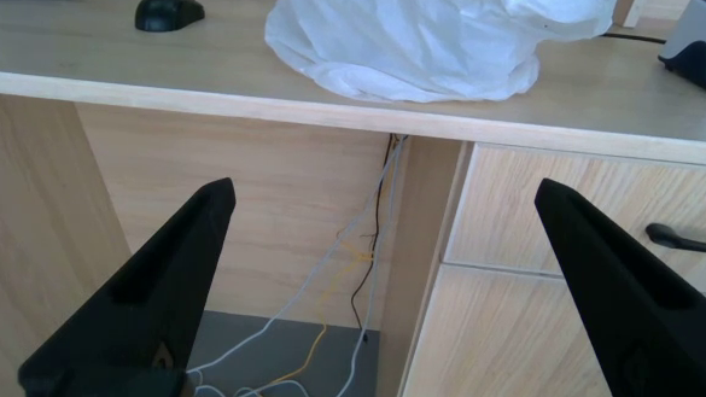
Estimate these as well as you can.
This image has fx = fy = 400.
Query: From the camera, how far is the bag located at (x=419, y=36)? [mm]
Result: about 245 mm
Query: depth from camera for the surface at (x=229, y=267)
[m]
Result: about 1.08 m
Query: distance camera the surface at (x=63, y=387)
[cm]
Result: about 6 cm
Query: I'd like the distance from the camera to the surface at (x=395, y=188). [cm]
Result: about 84 cm
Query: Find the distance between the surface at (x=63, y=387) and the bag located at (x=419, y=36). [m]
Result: about 0.24 m
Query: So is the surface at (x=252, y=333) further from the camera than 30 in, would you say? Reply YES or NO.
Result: YES
